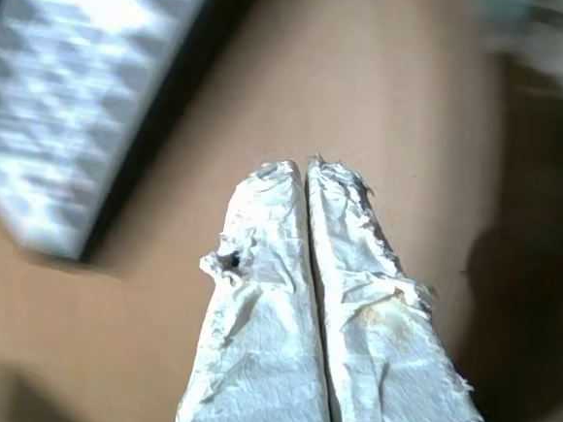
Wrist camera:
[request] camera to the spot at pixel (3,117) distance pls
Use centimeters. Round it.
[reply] I'd estimate 30 cm.
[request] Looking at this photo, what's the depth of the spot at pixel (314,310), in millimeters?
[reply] 87 mm.
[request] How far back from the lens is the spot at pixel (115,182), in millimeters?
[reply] About 266 mm from the camera.
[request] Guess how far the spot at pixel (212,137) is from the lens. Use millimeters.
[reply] It's 274 mm away.
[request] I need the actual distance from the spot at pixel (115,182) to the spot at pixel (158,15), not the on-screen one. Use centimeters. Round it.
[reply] Roughly 7 cm in a straight line.
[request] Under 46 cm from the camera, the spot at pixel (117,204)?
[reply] yep
